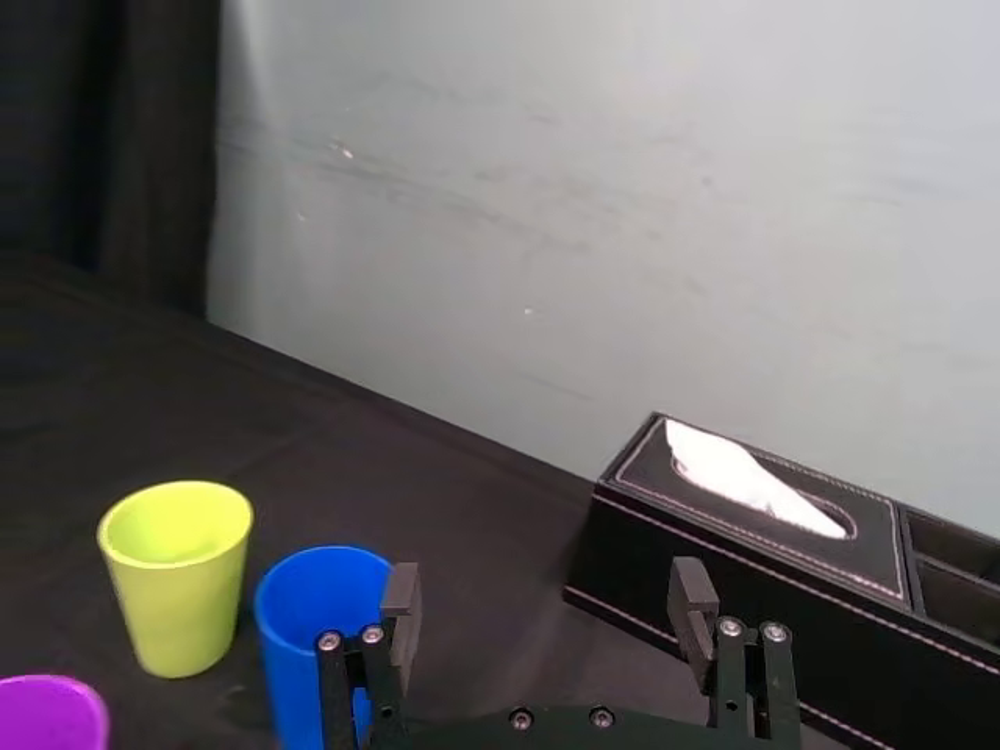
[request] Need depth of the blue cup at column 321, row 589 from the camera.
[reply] 296 mm
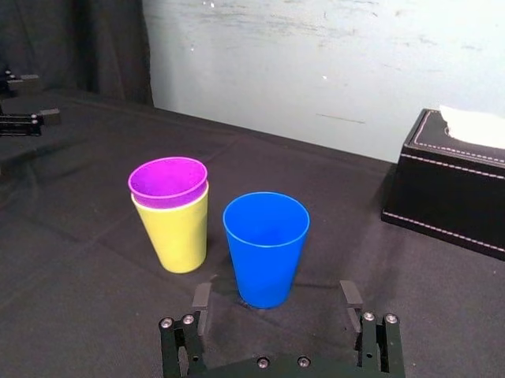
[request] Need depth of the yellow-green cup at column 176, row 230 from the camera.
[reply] 251 mm
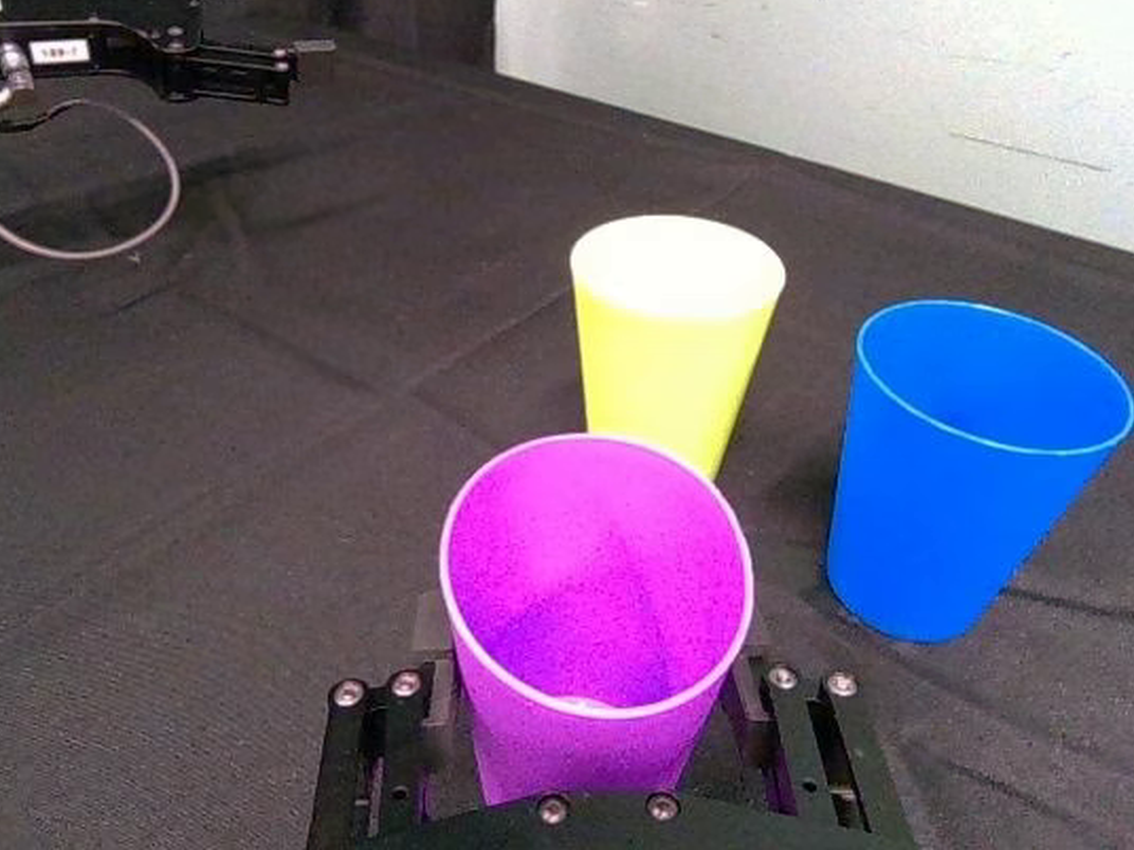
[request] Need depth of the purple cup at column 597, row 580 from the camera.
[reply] 186 mm
